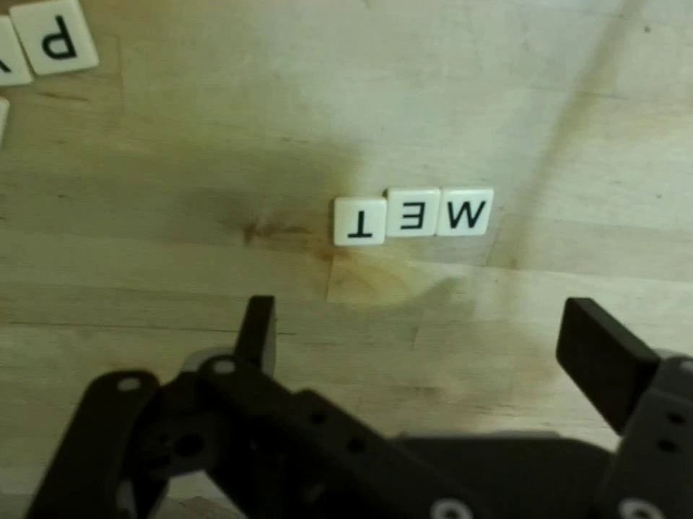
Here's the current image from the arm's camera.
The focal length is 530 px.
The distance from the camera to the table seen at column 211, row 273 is 20.1 centimetres.
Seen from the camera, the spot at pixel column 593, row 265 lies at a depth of 21.7 centimetres.
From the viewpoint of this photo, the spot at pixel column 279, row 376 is 23.6 centimetres away.
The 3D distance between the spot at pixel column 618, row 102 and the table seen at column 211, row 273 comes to 15.3 centimetres.
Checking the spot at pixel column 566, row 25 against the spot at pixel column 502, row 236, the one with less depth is the spot at pixel column 566, row 25.
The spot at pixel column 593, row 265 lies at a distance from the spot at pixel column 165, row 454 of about 17.7 centimetres.
